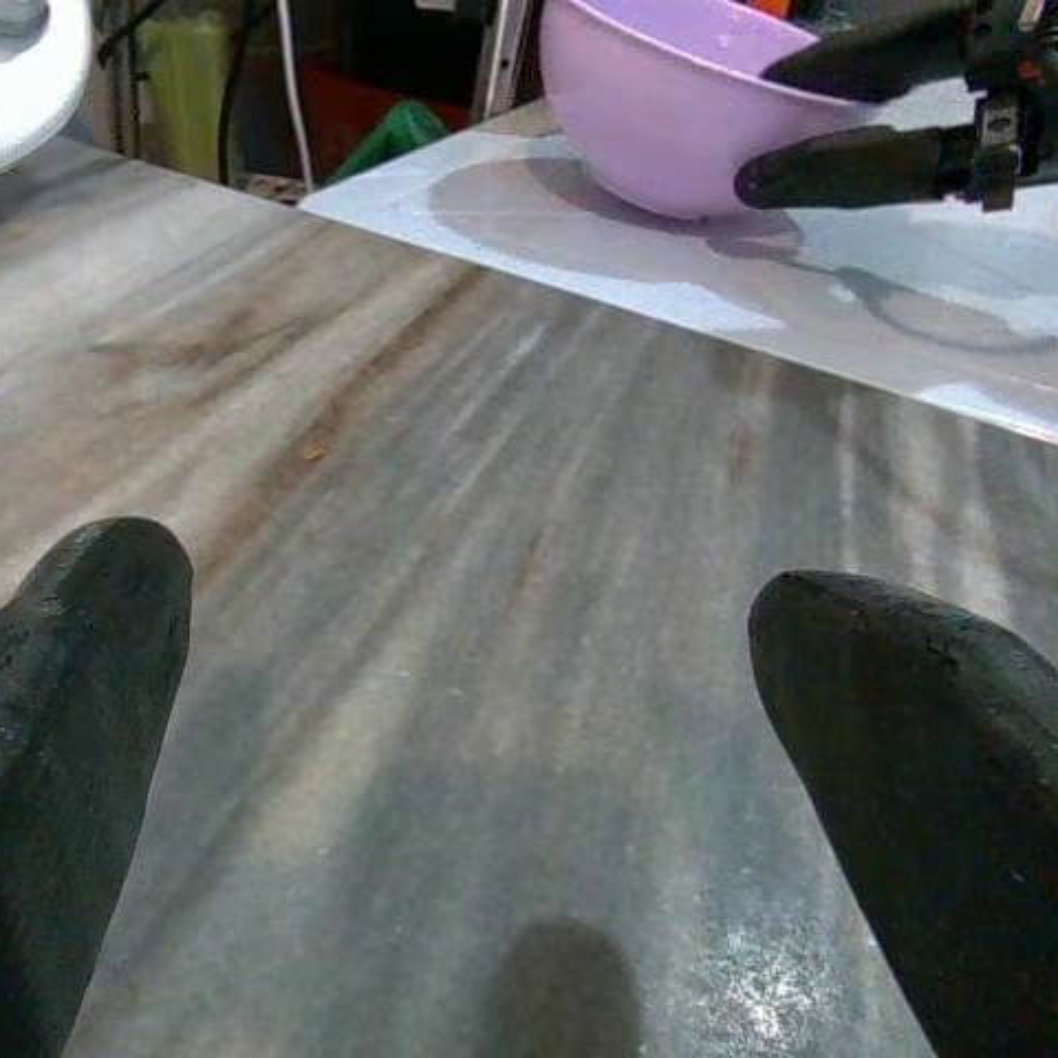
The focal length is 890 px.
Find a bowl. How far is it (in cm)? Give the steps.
Pixel: (673, 111)
Endpoints: (552, 109), (873, 109)
Size in the image = 873 - 552 = 321 px
Actual size ≈ 11.4 cm
Depth = focal length * actual size / size in the image = 890 * 11.4 / 321 = 31.6 cm
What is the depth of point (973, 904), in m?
0.067
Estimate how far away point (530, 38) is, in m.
0.504
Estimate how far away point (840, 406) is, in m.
0.255
